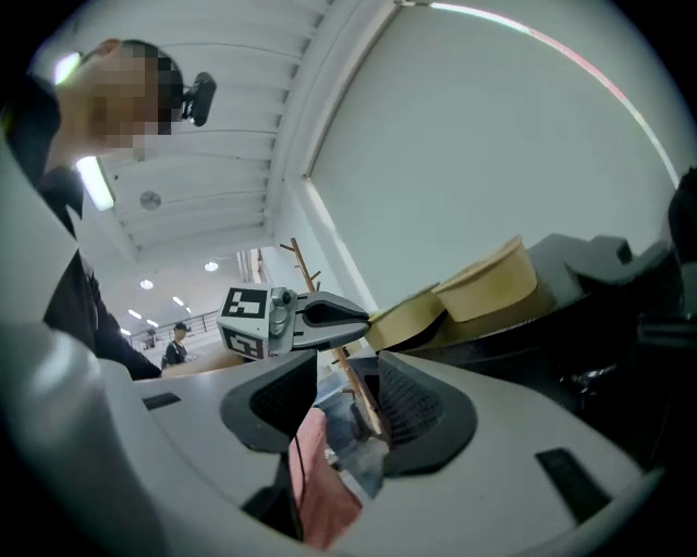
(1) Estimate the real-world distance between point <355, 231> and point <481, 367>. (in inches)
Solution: 44.3 inches
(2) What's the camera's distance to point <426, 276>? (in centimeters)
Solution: 82.7 centimeters
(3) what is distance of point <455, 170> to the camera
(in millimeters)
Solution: 576 millimeters
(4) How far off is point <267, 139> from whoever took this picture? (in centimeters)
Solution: 124.0 centimeters
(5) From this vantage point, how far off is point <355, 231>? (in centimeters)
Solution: 116.4 centimeters
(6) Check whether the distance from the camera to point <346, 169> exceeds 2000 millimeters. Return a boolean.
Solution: False
